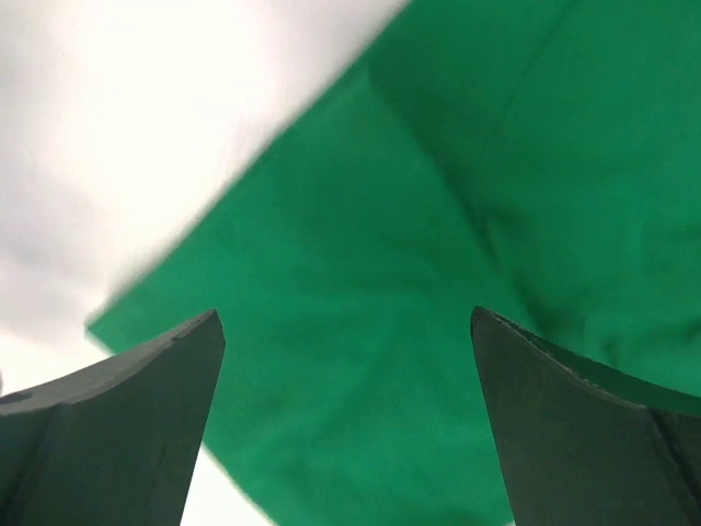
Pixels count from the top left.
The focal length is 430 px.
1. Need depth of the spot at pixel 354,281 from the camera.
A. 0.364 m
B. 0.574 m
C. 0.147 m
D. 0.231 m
D.
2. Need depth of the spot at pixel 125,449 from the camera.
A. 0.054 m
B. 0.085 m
B.
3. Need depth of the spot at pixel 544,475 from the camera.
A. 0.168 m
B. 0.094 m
B.
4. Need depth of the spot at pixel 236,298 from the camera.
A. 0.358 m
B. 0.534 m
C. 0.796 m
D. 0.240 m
D.
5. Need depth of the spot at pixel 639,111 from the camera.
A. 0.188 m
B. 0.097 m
A.
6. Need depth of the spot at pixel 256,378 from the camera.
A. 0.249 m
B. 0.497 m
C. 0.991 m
A.
